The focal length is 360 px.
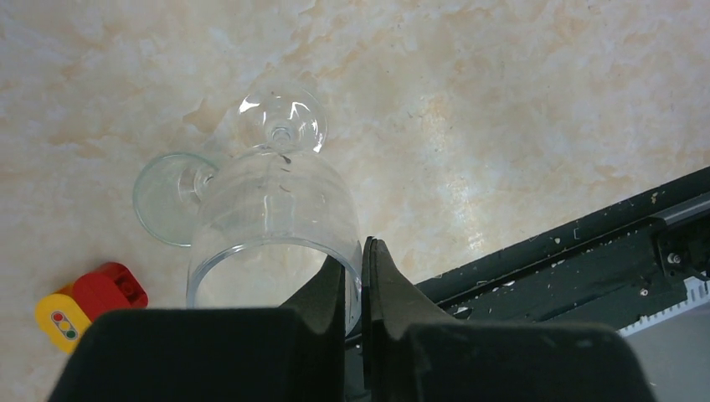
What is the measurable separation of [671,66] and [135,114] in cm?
57.5

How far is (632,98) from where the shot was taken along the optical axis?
407mm

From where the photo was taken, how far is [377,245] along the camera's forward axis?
131mm

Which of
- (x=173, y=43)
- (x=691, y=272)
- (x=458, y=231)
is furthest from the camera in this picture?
(x=691, y=272)

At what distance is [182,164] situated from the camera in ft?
0.843

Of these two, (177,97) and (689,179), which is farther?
(689,179)

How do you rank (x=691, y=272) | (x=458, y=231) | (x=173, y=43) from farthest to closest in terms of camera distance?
(x=691, y=272) → (x=458, y=231) → (x=173, y=43)

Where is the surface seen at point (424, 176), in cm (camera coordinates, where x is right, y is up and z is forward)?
(6.8, 2.7, 38.9)

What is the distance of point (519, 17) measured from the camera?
37.5 cm

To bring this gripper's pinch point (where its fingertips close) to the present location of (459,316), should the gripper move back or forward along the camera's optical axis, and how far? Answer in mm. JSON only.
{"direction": "back", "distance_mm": 76}

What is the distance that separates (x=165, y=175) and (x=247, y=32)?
171 mm

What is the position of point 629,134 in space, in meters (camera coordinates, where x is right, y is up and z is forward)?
(0.310, 0.077, 0.413)

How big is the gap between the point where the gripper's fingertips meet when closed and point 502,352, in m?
0.115

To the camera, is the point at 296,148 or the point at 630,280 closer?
the point at 296,148

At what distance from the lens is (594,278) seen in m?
0.433

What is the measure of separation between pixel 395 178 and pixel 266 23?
198 millimetres

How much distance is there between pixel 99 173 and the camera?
1.131ft

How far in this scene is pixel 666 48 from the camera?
1.321ft

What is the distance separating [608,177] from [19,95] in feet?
2.001

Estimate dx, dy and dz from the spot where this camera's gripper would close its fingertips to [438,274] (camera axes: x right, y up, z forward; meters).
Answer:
(0.087, -0.063, 0.259)

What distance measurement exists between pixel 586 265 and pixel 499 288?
0.368ft

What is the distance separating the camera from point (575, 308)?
431mm

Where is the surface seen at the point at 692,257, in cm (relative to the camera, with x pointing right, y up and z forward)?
(40.1, -6.8, 43.2)

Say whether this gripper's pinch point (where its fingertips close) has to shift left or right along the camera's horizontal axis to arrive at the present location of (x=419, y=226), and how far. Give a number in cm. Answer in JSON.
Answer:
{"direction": "right", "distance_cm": 6.4}

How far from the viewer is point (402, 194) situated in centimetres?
38.8

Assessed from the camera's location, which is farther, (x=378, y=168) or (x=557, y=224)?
(x=557, y=224)

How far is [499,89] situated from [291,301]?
0.369m
